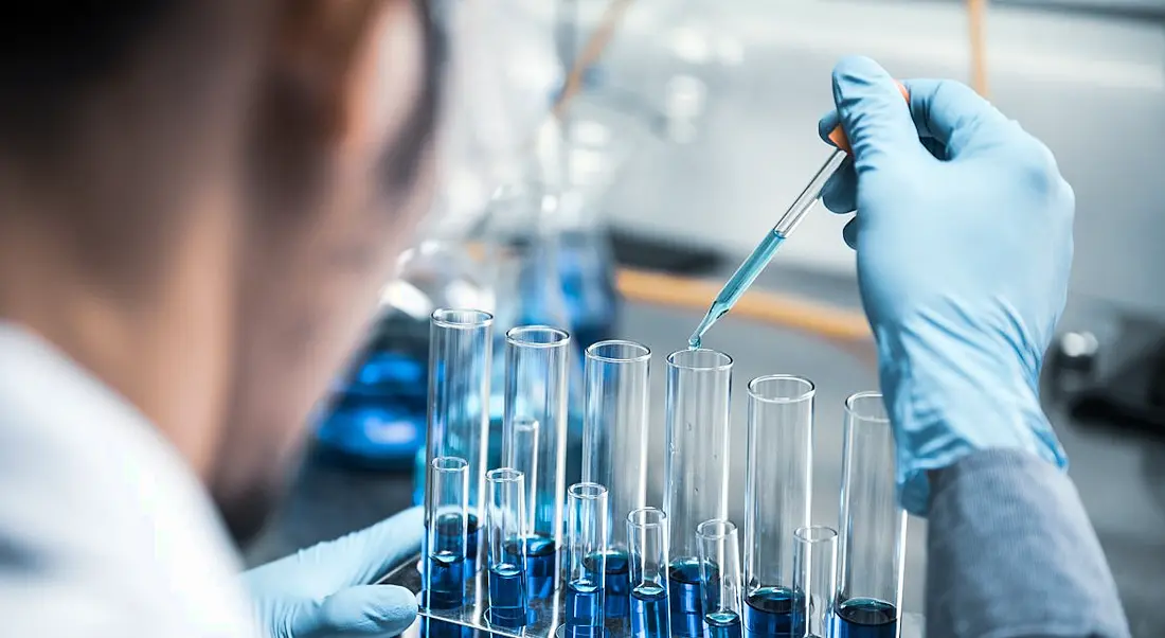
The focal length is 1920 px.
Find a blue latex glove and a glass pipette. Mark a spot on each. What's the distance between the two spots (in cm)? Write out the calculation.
Blue latex glove: pixel (952, 264), depth ≈ 79.3 cm
Glass pipette: pixel (776, 234), depth ≈ 85.3 cm
Gap in the image plane ≈ 6.8 cm
Depth gap = 85.3 - 79.3 = 6.0 cm
Straight-line distance = sqrt(gap in the image plane^2 + depth gap^2) = sqrt(6.8^2 + 6.0^2) = 9.1 cm
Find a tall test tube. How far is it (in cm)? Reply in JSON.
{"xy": [617, 448], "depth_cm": 84.9}
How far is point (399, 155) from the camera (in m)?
0.695
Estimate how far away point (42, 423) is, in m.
0.633
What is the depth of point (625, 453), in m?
0.850
